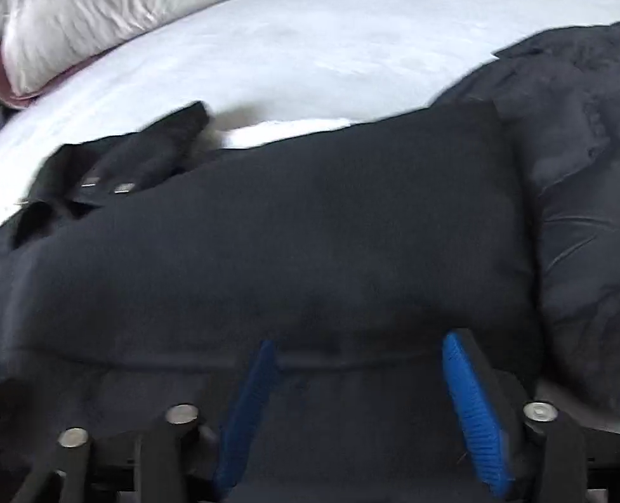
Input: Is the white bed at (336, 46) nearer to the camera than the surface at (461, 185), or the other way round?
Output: surface at (461, 185)
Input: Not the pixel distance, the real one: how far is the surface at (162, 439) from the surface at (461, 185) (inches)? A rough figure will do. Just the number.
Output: 6
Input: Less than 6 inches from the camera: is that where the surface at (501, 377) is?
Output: yes
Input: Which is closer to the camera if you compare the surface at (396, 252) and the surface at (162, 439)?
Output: surface at (162, 439)
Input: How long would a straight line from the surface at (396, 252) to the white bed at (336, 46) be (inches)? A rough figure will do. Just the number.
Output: 16
